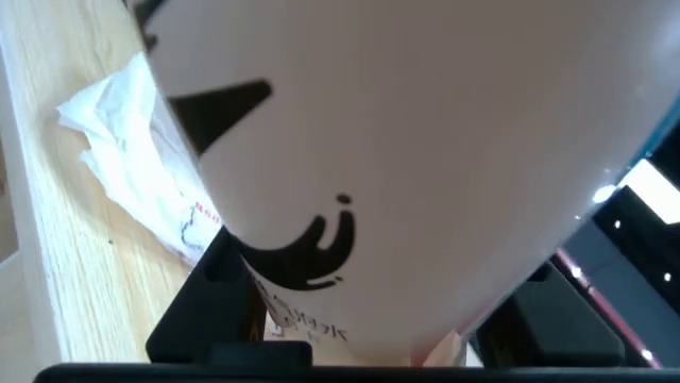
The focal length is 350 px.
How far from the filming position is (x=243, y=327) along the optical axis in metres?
0.070

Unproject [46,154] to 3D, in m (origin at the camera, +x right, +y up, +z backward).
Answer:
(-0.261, 0.031, -0.303)

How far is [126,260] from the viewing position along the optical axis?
29.4cm

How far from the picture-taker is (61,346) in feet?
0.710

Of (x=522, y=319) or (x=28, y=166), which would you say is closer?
(x=522, y=319)

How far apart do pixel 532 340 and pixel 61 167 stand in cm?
37.5

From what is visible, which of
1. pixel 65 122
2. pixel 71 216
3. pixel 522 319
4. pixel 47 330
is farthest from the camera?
pixel 65 122

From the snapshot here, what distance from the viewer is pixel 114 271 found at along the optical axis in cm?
27.7

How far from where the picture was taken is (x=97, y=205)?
12.01 inches

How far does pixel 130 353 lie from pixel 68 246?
9.4 cm

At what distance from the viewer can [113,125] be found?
33.0 cm

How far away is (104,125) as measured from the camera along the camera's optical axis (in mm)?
323

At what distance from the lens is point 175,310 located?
0.072m

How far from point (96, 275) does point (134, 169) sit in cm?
10.7

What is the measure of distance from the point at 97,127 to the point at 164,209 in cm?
9.5

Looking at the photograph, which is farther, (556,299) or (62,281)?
(62,281)

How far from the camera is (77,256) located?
260 mm

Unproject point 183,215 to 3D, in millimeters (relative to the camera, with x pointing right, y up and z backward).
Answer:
(-160, -26, -352)

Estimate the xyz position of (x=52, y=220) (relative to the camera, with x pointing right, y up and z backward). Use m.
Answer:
(-0.222, -0.024, -0.264)

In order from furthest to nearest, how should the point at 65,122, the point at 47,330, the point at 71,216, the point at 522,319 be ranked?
the point at 65,122 > the point at 71,216 > the point at 47,330 > the point at 522,319

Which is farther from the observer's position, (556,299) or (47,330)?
(47,330)

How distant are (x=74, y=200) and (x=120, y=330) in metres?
0.121

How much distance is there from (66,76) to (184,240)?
254mm
